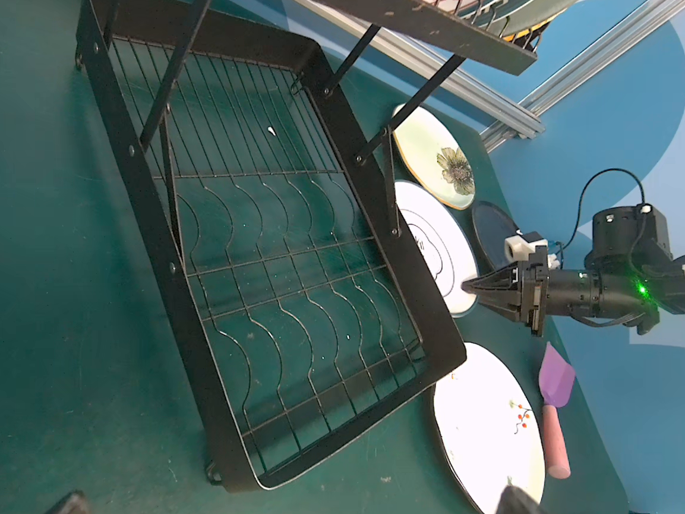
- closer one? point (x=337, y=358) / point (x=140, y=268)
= point (x=140, y=268)
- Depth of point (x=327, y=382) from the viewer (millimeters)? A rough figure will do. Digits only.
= 382
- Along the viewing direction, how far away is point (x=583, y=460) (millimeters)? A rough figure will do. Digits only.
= 636
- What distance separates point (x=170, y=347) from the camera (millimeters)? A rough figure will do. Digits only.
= 298
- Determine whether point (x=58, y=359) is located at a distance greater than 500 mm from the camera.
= no
